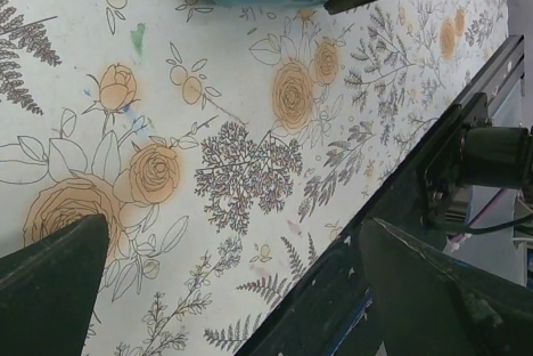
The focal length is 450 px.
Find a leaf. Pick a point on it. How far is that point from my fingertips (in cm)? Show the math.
Where the fingertips would meet: at (234, 227), depth ≈ 14.9 cm
Leaf: at (5, 163), depth ≈ 14.9 cm
Ahead = object depth - fingertip depth = 14.9 - 14.9 = 0.0 cm
Right of the fingertips ≈ -7.7 cm
Down from the fingertips ≈ -2.1 cm
Straight-line distance = √(ahead² + right² + down²) = √(0.0² + (-7.7)² + (-2.1)²) = 8.0 cm
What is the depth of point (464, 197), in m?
0.49
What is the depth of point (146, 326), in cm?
19.7
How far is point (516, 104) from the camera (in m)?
0.66
